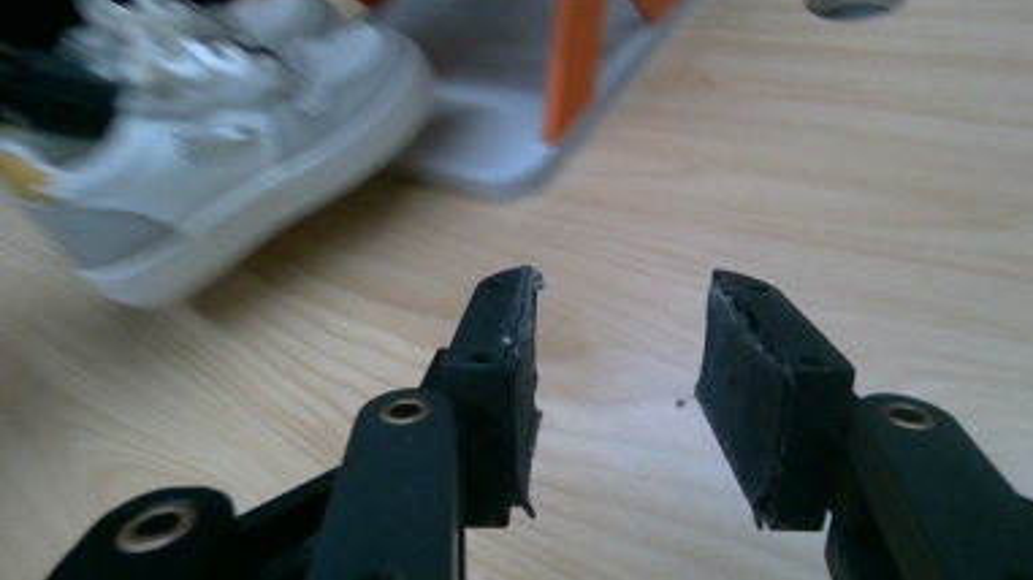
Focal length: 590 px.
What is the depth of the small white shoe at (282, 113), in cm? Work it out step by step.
Physical size ≈ 15.7 cm
Endpoints: (55, 237), (410, 44)
Size in the image = sqrt((410 - 55)^2 + (237 - 44)^2) = 404 px
Depth = focal length * physical size / size in the image = 590 * 15.7 / 404 = 22.9 cm
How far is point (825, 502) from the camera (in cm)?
7.8
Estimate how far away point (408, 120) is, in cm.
25.9
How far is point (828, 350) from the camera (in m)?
0.077
